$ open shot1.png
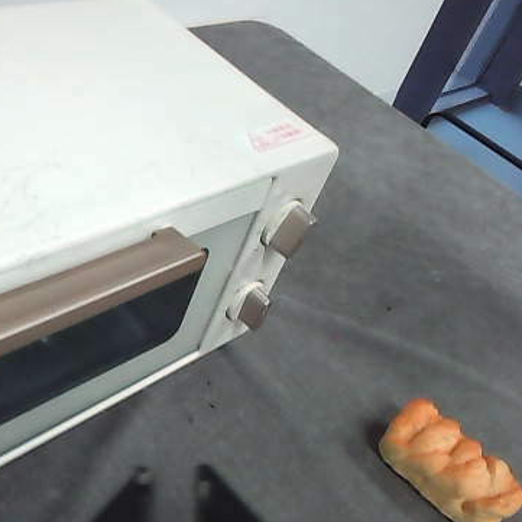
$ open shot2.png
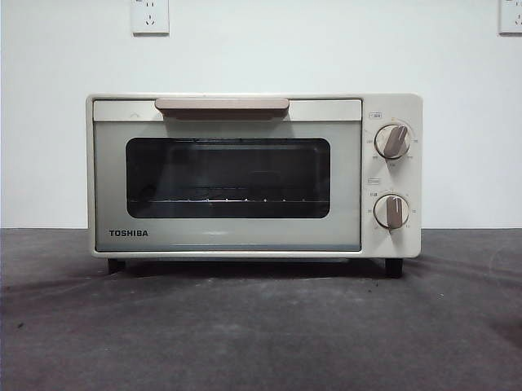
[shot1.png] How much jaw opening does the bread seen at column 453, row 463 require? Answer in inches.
Approx. 2.3 in
